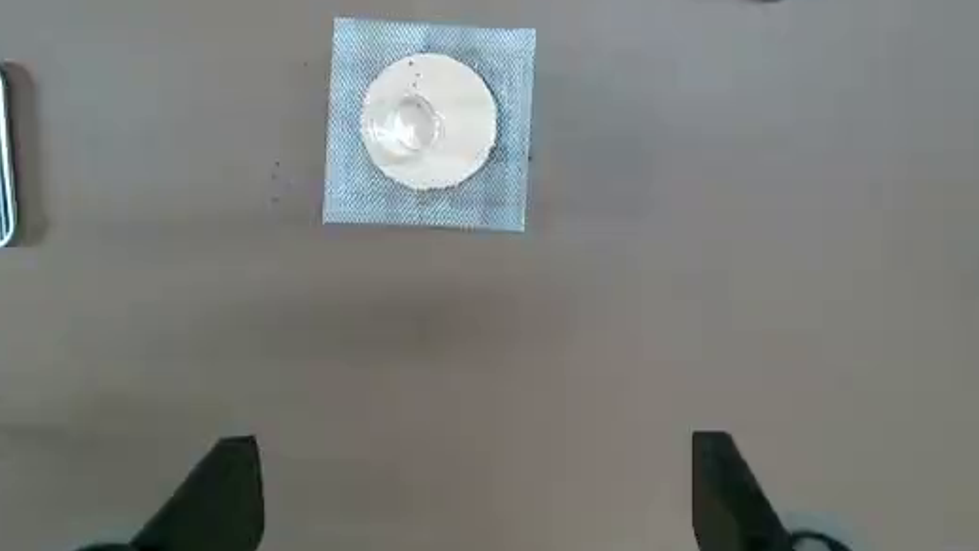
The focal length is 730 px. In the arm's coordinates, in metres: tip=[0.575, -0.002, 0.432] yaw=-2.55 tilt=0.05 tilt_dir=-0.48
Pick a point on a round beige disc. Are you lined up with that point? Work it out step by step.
Round beige disc: pixel (427, 108)
Going straight down, the gripper lands at: (522, 233)
Gap right in the picture ≈ -0.057 m
Gap up in the picture ≈ 0.078 m
Picture right, in the arm's axes = (cos(yaw), sin(yaw)) = (cos(-2.55), sin(-2.55)) = (-0.830, -0.558)
Picture up, in the arm's axes = (-sin(yaw), cos(yaw)) = (0.558, -0.830)
Move = gap right × picture right + gap up × picture up = -0.057 × (-0.830, -0.558) + 0.078 × (0.558, -0.830) = (0.091, -0.033) m
Goal = tip + move = (0.575, -0.002) + (0.091, -0.033) = (0.666, -0.035) m
Distance to move = √(0.091² + (-0.033)²) = 0.097 m
Lined up (within 0.02 m)? 0.097 ≥ 0.02, so no
